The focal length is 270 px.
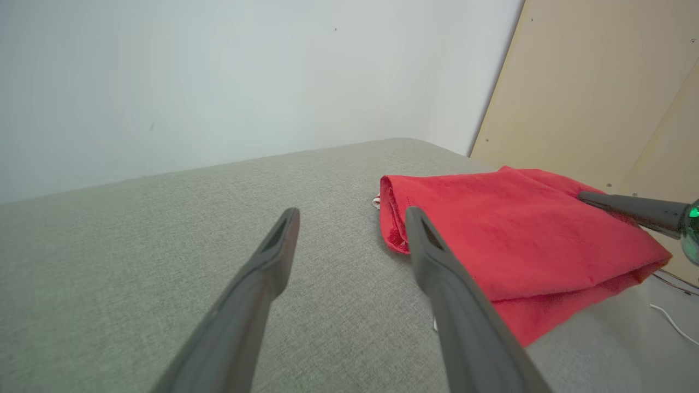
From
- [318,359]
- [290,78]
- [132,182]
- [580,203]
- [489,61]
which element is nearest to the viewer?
[318,359]

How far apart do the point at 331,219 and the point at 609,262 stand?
230mm

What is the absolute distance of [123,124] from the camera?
0.435 metres

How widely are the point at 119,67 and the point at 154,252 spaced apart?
14.86 inches

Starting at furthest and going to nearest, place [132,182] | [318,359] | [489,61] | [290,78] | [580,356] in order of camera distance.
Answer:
[489,61], [290,78], [132,182], [580,356], [318,359]

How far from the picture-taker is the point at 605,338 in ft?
0.631

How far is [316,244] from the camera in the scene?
0.738 feet

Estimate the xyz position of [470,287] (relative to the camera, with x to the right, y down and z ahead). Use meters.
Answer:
(0.032, 0.026, 0.070)

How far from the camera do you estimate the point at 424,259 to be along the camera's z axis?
8.3 cm

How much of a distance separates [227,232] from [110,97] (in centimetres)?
37.4

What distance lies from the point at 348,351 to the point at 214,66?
1.699 ft

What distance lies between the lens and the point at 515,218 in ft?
0.783

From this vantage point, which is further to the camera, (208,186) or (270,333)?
(208,186)

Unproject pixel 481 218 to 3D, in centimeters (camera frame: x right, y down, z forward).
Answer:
(12.2, 2.8, 24.7)

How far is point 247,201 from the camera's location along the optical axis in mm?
275

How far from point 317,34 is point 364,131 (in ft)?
0.951

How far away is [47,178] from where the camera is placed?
1.304ft

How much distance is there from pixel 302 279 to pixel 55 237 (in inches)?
7.42

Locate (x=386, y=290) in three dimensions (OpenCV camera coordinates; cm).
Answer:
(2.7, 7.4, 19.3)

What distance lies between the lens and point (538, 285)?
0.622 ft

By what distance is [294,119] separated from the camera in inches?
24.88

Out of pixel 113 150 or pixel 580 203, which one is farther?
pixel 113 150

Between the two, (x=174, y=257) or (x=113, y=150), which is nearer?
(x=174, y=257)
